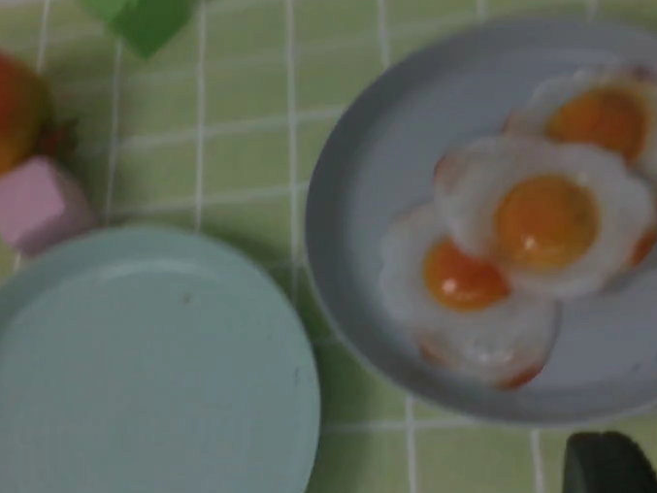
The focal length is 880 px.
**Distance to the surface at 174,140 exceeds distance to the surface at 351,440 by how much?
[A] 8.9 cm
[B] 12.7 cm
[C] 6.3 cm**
A

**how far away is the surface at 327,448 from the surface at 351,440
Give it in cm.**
1.1 cm

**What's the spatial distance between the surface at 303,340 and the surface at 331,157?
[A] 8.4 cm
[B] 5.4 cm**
A

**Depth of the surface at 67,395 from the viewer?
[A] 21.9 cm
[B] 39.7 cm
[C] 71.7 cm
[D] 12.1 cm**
B

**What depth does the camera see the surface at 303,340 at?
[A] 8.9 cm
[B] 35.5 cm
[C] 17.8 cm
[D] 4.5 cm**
B

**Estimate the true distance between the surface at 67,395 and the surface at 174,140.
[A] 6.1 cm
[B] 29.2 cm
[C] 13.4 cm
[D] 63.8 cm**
C

